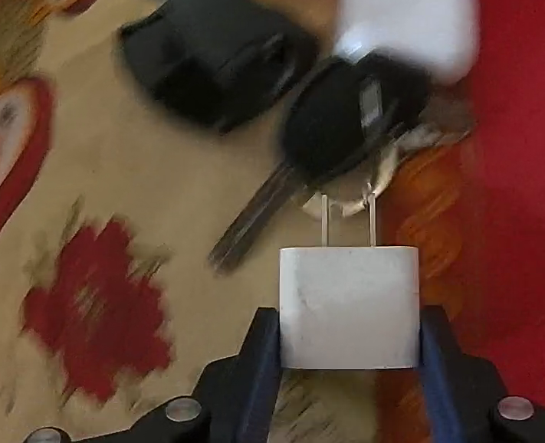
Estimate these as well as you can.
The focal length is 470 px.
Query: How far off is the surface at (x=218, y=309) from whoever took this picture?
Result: 143 mm.
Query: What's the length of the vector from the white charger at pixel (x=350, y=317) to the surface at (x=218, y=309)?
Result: 49 mm.
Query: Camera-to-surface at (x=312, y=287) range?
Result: 113 mm.
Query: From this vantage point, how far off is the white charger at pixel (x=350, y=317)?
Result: 110 mm.
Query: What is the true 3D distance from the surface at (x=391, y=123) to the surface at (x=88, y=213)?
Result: 107 mm.
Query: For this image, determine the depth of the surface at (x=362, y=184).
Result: 140 mm.
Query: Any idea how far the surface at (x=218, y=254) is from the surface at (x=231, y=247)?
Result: 5 mm.
